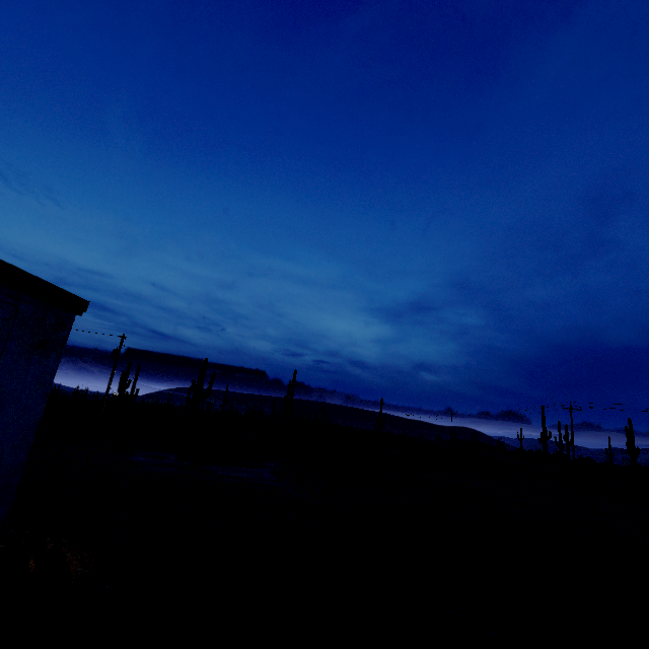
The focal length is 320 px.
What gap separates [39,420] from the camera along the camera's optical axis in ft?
15.6

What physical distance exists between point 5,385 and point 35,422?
2.69 ft

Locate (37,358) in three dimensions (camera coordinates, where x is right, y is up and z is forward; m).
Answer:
(-4.08, -0.48, 4.61)

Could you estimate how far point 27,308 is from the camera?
4.38 meters

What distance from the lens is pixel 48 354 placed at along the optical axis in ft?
15.7

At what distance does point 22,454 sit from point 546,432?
8084 cm

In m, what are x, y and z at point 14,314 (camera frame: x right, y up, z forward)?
(-4.01, 0.12, 4.20)

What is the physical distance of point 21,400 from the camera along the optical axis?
445cm

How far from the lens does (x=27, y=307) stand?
172 inches

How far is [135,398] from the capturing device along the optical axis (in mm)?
38594

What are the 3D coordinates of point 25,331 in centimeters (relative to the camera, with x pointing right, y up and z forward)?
(-404, -9, 439)

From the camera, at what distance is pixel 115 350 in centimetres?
2745

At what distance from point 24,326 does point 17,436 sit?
5.03ft

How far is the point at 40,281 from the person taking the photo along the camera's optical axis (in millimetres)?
4410

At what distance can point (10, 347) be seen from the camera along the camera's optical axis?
13.8 feet
